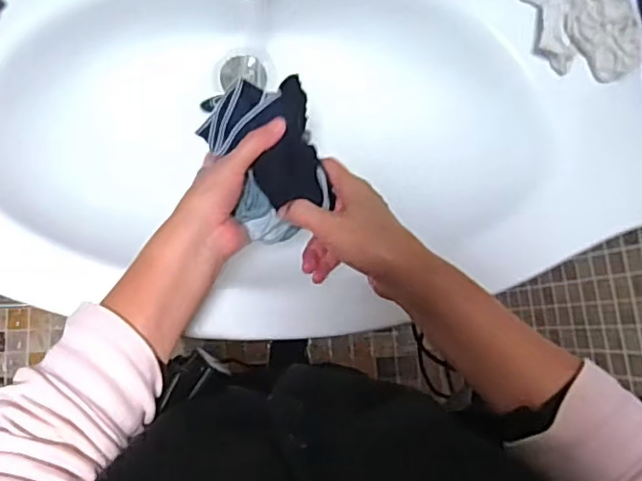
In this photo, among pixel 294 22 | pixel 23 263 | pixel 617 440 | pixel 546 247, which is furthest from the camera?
pixel 294 22

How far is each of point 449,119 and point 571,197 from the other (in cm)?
14.1

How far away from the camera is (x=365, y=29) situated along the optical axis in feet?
2.260

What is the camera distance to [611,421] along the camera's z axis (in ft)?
1.304

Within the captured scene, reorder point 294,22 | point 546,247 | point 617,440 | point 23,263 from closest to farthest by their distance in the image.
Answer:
point 617,440, point 23,263, point 546,247, point 294,22

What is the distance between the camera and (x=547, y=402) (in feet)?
1.333

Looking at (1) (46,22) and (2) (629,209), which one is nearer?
(1) (46,22)

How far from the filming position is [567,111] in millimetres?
673

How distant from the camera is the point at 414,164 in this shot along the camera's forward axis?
0.693 m

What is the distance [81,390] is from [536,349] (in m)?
0.288

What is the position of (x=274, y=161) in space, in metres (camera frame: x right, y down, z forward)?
(-0.040, -0.066, 0.491)

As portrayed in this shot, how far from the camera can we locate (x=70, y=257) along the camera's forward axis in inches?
21.96

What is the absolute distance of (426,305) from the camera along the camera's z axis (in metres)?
0.426

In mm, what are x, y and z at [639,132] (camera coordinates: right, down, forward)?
(316, -113, 683)

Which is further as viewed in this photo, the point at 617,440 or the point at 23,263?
the point at 23,263

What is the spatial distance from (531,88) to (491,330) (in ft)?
1.156

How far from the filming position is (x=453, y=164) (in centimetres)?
67.6

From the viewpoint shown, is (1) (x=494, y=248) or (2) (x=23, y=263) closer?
(2) (x=23, y=263)

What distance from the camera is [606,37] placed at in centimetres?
65.5

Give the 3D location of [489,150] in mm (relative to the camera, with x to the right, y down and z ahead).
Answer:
(168, -95, 665)

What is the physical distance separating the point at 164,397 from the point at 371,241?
180mm

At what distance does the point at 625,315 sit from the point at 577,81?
55.9 centimetres

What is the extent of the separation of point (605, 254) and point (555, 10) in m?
0.583
